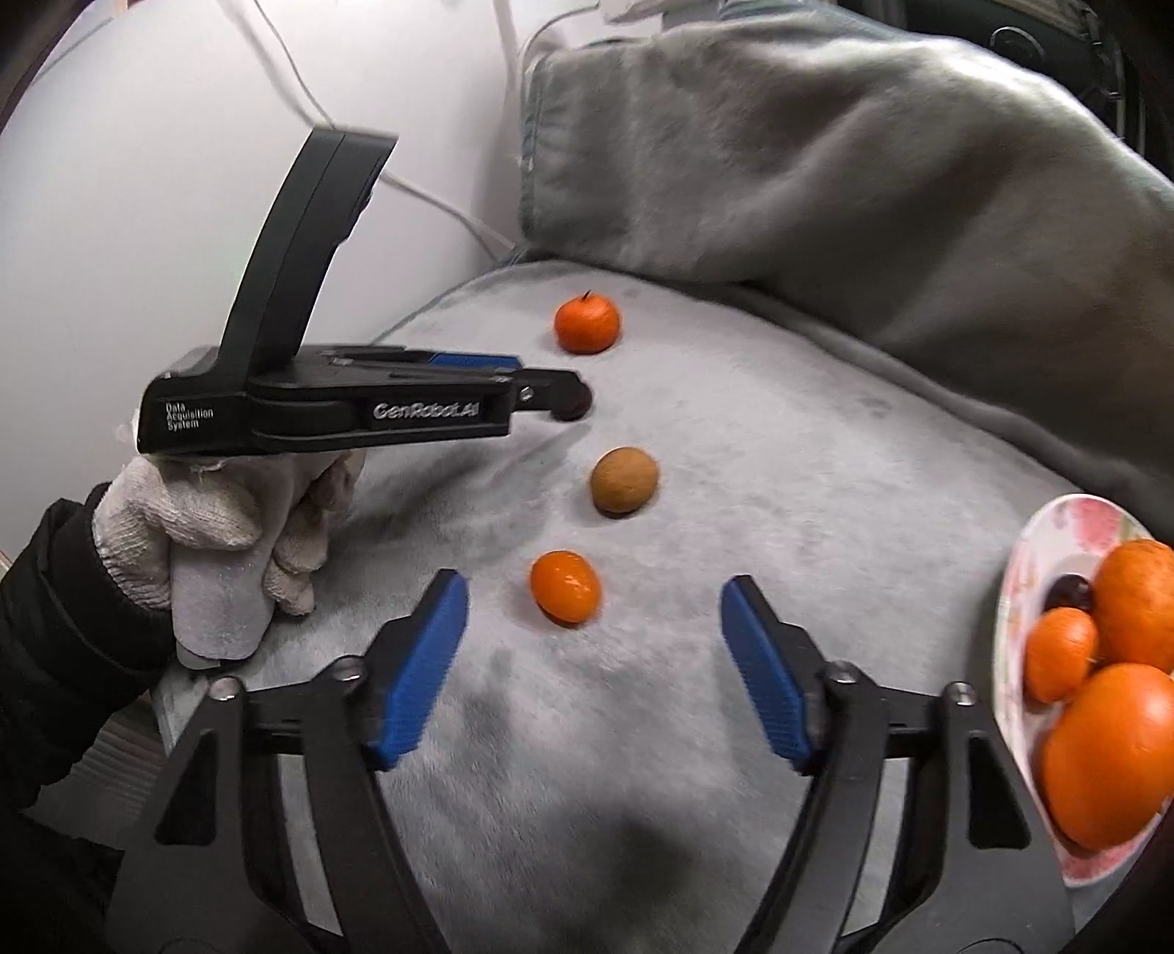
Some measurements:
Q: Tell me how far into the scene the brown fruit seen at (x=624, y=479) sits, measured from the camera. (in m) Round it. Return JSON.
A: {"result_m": 0.18}
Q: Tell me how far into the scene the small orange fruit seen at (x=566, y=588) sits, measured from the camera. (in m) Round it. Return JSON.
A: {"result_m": 0.15}
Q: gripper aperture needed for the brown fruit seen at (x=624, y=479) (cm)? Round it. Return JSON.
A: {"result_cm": 3}
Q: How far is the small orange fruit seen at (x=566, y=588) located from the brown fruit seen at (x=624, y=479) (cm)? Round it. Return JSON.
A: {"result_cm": 5}
